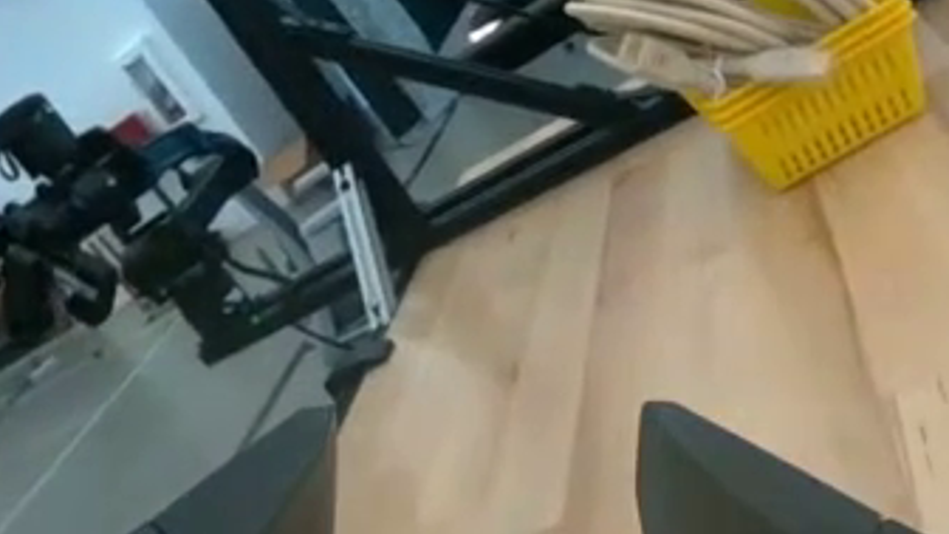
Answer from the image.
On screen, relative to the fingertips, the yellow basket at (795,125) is higher.
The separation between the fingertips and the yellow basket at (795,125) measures 44.9 cm.
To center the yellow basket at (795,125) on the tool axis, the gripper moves 19.9 cm right and 3.8 cm down.
